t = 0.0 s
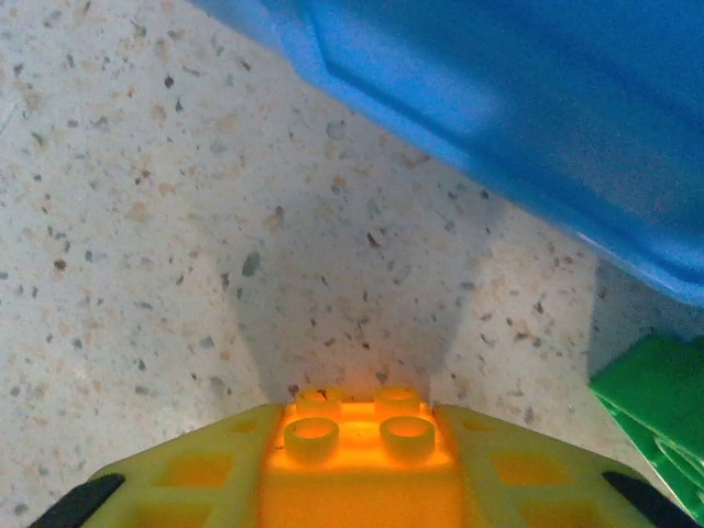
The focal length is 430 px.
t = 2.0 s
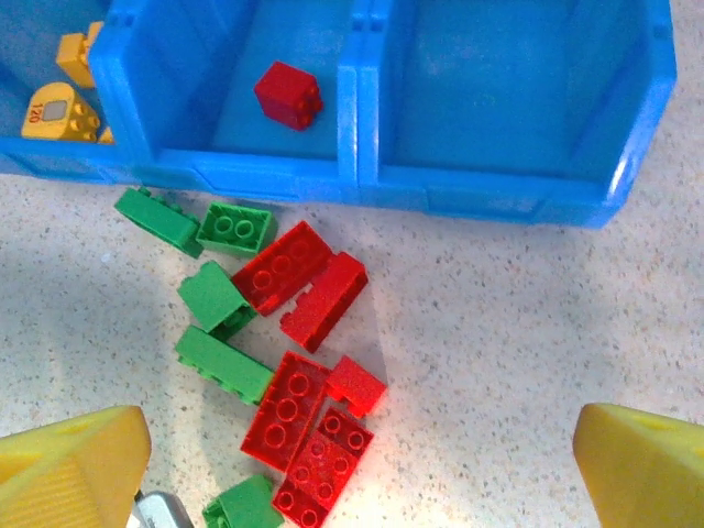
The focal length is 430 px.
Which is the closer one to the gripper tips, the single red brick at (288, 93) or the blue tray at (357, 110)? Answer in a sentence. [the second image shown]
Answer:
The jaws are nearer to one of the single red brick at (288, 93) and the blue tray at (357, 110), namely the blue tray.
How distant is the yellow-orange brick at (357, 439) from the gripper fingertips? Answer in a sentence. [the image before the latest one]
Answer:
From the end effector fingertips to the yellow-orange brick at (357, 439) it is 0.018 m.
